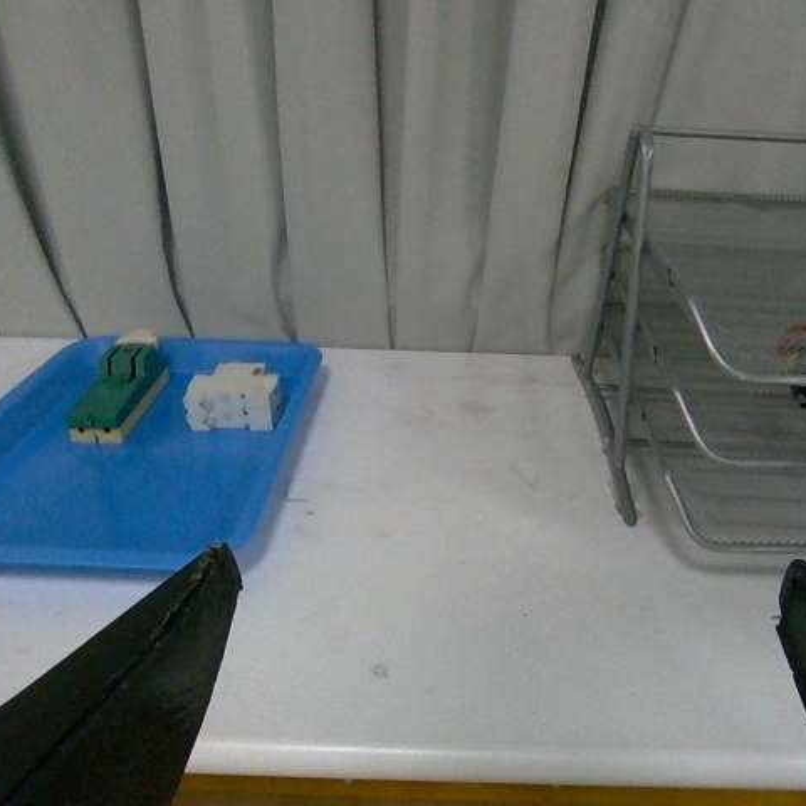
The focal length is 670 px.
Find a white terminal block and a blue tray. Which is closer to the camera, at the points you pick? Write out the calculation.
White terminal block: at (239, 395), depth ≈ 59.0 cm
Blue tray: at (10, 494), depth ≈ 51.6 cm
Compare the depths: 51.6 < 59.0
Closer: blue tray
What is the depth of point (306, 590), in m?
0.440
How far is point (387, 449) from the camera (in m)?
0.583
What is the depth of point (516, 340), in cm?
72.9
